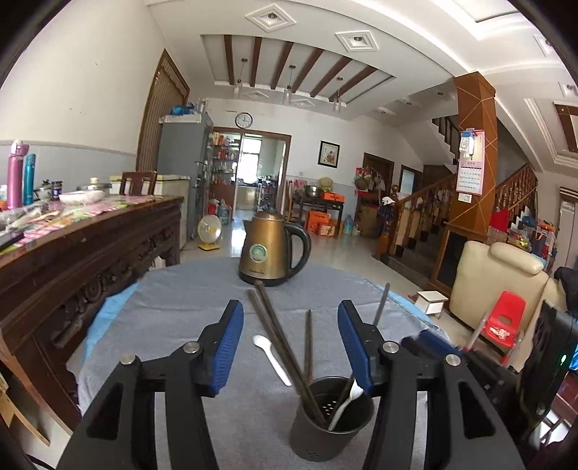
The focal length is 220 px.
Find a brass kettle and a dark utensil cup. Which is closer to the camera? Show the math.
Brass kettle: pixel (267, 247), depth: about 63.2 cm
Dark utensil cup: pixel (356, 418), depth: about 18.4 cm
Compare the depths: 18.4 < 63.2
Closer: dark utensil cup
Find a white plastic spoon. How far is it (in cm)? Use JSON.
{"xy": [259, 341], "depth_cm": 40.9}
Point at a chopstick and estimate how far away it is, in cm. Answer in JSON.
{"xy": [285, 356], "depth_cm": 37.8}
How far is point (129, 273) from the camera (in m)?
0.514
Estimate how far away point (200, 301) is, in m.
0.512
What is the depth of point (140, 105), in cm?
165.6
